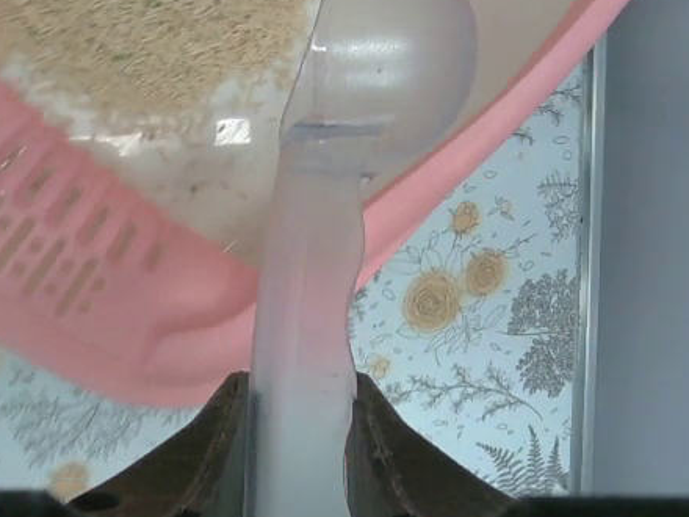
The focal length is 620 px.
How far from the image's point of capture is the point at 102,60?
28.7 cm

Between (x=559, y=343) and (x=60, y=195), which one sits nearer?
(x=60, y=195)

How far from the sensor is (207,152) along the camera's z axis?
1.038ft

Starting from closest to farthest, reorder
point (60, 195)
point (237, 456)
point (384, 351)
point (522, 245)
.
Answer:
point (237, 456) → point (60, 195) → point (384, 351) → point (522, 245)

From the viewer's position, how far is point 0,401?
296mm

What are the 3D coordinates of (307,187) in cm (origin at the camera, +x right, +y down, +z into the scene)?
(-0.9, -1.7, 14.8)

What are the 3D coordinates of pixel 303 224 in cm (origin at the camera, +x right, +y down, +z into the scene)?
(-1.0, -0.8, 14.4)

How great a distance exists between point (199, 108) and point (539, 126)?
212 mm

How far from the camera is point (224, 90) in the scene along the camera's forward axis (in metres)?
0.316

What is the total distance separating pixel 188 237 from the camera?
0.801 feet

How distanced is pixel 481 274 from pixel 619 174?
13.2 cm

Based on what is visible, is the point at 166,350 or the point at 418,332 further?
the point at 418,332

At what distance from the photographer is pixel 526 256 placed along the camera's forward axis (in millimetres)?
409

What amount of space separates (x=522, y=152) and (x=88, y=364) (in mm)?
288

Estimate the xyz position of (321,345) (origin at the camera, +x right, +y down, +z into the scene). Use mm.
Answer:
(-5, 19, 133)

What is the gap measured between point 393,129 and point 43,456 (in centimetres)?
26.4

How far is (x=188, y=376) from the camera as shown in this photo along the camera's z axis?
0.239 meters

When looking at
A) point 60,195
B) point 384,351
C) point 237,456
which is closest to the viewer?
point 237,456

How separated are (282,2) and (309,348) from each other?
242 mm

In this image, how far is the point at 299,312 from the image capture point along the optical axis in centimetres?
13.5

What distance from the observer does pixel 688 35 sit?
1.266ft

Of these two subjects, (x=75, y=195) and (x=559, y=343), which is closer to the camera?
(x=75, y=195)
